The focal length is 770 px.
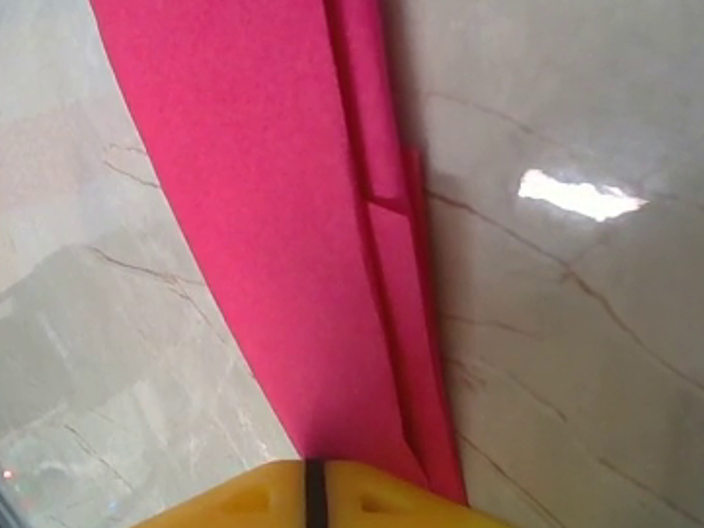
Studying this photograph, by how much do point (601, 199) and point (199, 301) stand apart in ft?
0.213

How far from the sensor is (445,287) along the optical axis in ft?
0.225

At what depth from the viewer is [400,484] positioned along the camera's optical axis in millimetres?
84

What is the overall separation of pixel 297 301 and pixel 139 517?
4.30 inches

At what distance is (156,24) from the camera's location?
0.080 m

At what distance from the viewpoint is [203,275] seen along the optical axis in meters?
0.096

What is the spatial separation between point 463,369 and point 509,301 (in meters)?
0.011

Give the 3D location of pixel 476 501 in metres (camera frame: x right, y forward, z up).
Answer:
(0.012, 0.078, -0.023)

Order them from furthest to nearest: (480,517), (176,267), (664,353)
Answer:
(176,267), (480,517), (664,353)

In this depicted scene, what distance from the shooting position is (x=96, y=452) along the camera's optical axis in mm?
176

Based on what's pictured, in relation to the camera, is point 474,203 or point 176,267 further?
point 176,267

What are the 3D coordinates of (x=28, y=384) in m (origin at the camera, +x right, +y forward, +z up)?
(-0.086, 0.200, -0.032)

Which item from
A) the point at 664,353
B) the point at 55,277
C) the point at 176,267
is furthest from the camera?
the point at 55,277

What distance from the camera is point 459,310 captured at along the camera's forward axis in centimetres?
6.9

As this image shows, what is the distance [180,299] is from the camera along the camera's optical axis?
11.0 cm

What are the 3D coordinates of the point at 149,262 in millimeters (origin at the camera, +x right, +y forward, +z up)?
(-30, 112, 0)

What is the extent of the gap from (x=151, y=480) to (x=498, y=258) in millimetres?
113

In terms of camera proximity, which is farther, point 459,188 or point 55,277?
point 55,277

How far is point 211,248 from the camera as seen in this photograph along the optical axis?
0.302 ft

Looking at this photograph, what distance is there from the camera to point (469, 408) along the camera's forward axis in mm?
73

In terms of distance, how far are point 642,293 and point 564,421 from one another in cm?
1.5

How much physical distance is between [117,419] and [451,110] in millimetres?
117
